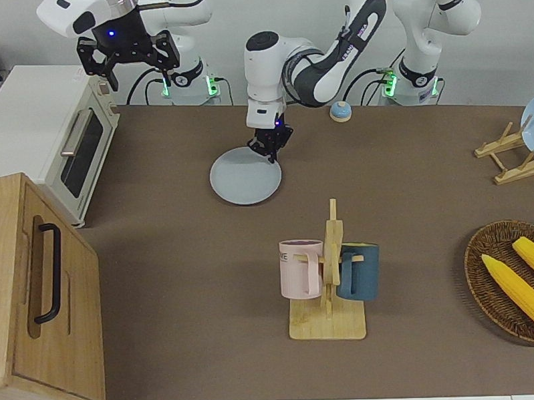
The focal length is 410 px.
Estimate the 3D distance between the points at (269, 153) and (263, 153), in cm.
2.1
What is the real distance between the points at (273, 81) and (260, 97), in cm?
5.0
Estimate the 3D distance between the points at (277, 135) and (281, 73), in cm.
19.1
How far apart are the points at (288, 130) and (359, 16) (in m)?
0.357
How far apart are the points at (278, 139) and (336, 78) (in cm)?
26.6
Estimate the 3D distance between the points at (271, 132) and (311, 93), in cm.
18.8
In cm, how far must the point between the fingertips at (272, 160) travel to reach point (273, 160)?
1.4
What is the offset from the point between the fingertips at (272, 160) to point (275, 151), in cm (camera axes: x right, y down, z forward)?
1.0, -2.3, -3.7
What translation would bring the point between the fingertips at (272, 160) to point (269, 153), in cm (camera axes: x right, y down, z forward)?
-0.3, -1.7, -4.5
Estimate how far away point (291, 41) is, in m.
0.880
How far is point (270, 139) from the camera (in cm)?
103.1
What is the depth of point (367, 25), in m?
0.822
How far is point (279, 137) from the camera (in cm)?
104.7
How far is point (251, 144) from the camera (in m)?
1.027
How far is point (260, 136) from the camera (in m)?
1.014
